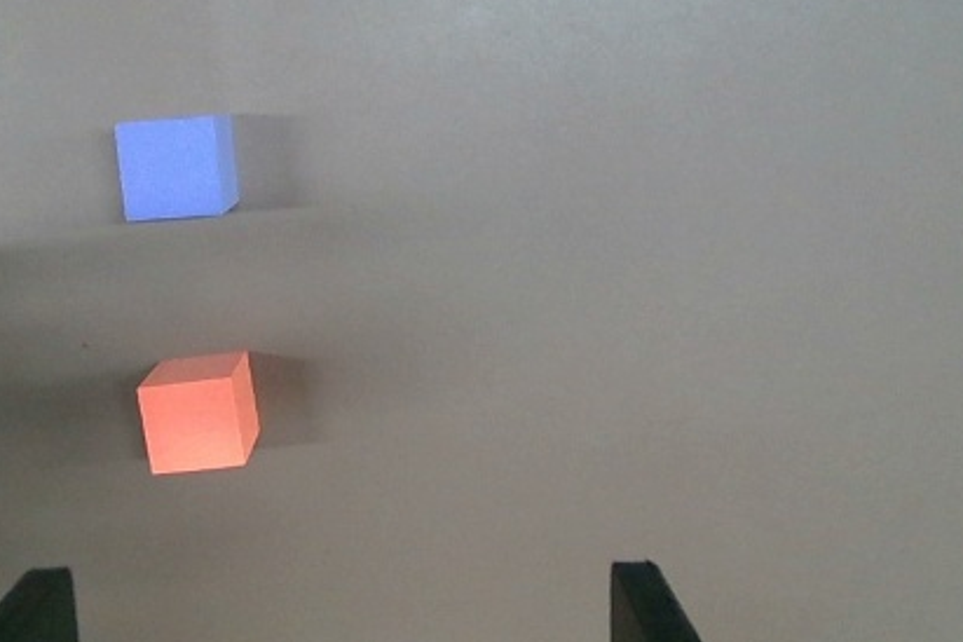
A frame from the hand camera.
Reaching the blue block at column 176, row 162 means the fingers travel 12.3 cm left, 6.7 cm up and 39.5 cm forward.
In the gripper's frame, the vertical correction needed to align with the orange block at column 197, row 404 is 8.7 cm down.
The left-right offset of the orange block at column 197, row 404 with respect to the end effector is 11.7 cm left.
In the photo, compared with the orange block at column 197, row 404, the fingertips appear lower.
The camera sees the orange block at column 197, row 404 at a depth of 57.9 cm.
